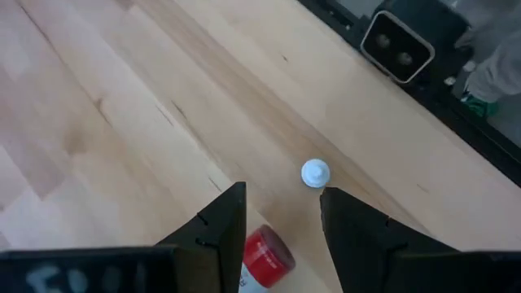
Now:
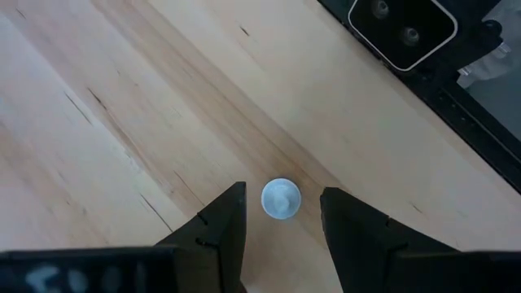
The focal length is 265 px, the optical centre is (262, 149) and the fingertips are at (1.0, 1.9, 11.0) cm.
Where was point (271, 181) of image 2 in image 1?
[308, 161]
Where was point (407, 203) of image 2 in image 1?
[416, 185]
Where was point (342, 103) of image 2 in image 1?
[359, 109]
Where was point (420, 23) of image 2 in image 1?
[410, 49]
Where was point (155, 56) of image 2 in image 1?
[219, 77]
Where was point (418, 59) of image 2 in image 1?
[413, 74]
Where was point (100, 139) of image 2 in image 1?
[180, 137]
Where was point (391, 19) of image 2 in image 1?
[391, 47]
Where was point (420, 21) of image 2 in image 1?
[410, 48]
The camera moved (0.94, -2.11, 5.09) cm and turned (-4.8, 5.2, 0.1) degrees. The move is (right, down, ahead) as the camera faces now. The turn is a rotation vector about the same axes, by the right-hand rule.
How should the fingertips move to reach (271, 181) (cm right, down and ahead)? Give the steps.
Same point in image 1: (308, 161)
Lens distortion: small
Without the rotation = (308, 161) rotated by (4.8, -5.2, -0.1) degrees = (284, 139)
Parallax in y = 139 - 181 = -42 px
Pixels from centre = 139 - 149 = -10 px
Depth = (focal length * move down - pixels from centre * move ahead) / parallax = (265 * (-2.11) - (-10) * 5.09) / (-42) = (-559.15 - (-50.9)) / (-42) = -508.25 / (-42) = 12.1 cm
Right of the camera = (x - centre x) * depth / focal length = (271 - 262) * 12.1 / 265 = 0.4 cm
Down from the camera = (y - centre y) * depth / focal length = (181 - 149) * 12.1 / 265 = 1.5 cm
From the fingertips = (right, down, depth) - fingertips = (0.4, 1.5, 12.1) - (1.0, 1.9, 11.0) = (-0.6, -0.4, 1.1) cm
Would closing now pinch that exact spot? maybe
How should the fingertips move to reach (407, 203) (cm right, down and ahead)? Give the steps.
Same point in image 1: (416, 185)
Lens distortion: small
Without the rotation = (416, 185) rotated by (4.8, -5.2, -0.1) degrees = (384, 161)
Parallax in y = 161 - 203 = -42 px
Pixels from centre = 161 - 149 = 12 px
Depth = (focal length * move down - pixels from centre * move ahead) / parallax = (265 * (-2.11) - 12 * 5.09) / (-42) = (-559.15 - 61.08) / (-42) = -620.23 / (-42) = 14.8 cm
Right of the camera = (x - centre x) * depth / focal length = (407 - 262) * 14.8 / 265 = 8.1 cm
Down from the camera = (y - centre y) * depth / focal length = (203 - 149) * 14.8 / 265 = 3.0 cm
From the fingertips = (right, down, depth) - fingertips = (8.1, 3.0, 14.8) - (1.0, 1.9, 11.0) = (7.1, 1.1, 3.8) cm
Would closing now pinch that exact spot? no
